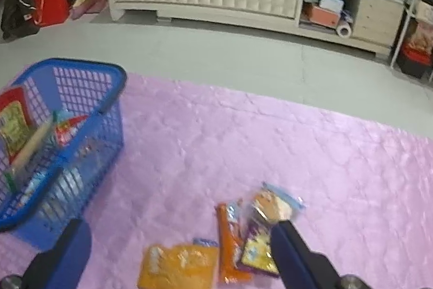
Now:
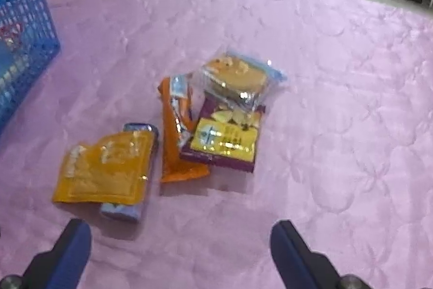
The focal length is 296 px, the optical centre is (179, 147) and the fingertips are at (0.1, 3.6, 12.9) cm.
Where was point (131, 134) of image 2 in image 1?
[201, 247]
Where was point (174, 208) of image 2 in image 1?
out of view
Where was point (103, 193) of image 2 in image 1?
[183, 288]
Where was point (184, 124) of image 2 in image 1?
[236, 243]
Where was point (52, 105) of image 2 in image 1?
[125, 204]
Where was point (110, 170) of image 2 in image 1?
[188, 273]
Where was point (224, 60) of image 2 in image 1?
[266, 196]
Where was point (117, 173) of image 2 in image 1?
[193, 276]
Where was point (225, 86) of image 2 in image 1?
[266, 218]
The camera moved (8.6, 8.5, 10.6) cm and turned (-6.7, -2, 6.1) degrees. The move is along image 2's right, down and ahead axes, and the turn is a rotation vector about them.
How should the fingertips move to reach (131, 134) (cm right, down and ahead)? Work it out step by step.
In image 1: (201, 247)
Lens distortion: small
Corrected for the turn = (201, 247) rotated by (6.7, 2, -6.1) degrees = (219, 207)
Disparity in x = 219 - 131 = 88 px
Pixels from centre = 219 - 179 = 40 px
Depth = (focal length × move right - pixels from centre × move ahead) / disparity = (296 × 8.6 - 40 × 10.6) / 88 = (2545.6 - 424) / 88 = 2121.6 / 88 = 24.1 cm
Right of the camera = (x - centre x) × depth / focal length = (131 - 179) × 24.1 / 296 = -3.9 cm
Down from the camera = (y - centre y) × depth / focal length = (134 - 147) × 24.1 / 296 = -1.1 cm
Offset = (right, down, depth) - fingertips = (-3.9, -1.1, 24.1) - (0.1, 3.6, 12.9) = (-4.0, -4.7, 11.2) cm
Is that point where the fingertips would close? no
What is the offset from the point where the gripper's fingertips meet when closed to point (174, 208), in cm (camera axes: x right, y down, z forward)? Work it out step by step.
In image 1: out of view, so can't triangulate
Depth ≈ 21.7 cm
Right of the camera = (x - centre x) × depth / focal length = (174 - 179) × 21.7 / 296 = -0.4 cm
Down from the camera = (y - centre y) × depth / focal length = (208 - 147) × 21.7 / 296 = 4.5 cm
Offset = (right, down, depth) - fingertips = (-0.4, 4.5, 21.7) - (0.1, 3.6, 12.9) = (-0.5, 0.9, 8.8) cm
Is that point where the fingertips would close? no
